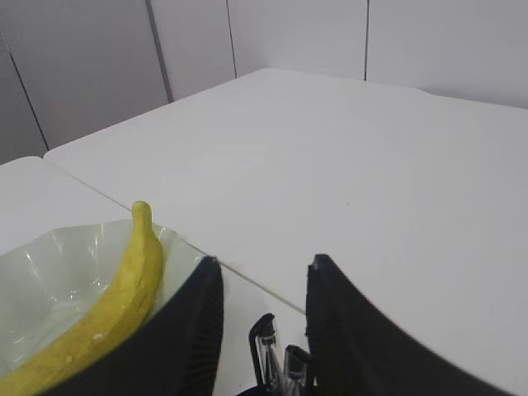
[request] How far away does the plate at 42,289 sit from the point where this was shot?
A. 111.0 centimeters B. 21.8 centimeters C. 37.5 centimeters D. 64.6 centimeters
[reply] C
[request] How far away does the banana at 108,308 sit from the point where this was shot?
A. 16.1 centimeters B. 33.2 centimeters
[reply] B
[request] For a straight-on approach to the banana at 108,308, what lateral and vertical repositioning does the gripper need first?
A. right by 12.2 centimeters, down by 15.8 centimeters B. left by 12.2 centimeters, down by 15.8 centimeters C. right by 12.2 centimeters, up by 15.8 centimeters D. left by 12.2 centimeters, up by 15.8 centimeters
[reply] B
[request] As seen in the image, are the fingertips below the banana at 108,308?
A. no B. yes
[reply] A
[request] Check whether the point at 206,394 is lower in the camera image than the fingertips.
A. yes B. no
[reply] A
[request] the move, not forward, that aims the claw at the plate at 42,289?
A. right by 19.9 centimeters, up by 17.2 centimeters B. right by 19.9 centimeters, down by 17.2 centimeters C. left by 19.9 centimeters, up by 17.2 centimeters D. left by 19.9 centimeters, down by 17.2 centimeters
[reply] D
